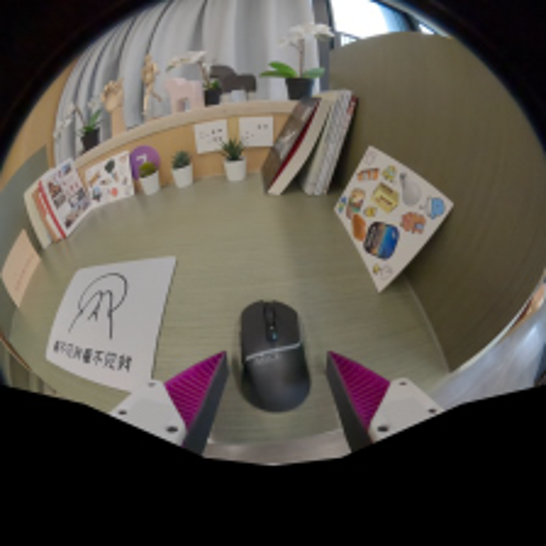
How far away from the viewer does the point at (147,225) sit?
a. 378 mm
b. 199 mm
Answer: a.
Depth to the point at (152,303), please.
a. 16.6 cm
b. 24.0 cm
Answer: b.
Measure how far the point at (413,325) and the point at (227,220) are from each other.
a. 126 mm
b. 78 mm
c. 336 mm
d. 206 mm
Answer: c.
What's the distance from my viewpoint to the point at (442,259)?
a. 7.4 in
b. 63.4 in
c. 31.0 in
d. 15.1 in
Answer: a.
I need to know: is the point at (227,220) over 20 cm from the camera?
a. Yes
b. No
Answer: a.
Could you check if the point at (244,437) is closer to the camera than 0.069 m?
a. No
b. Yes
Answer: a.
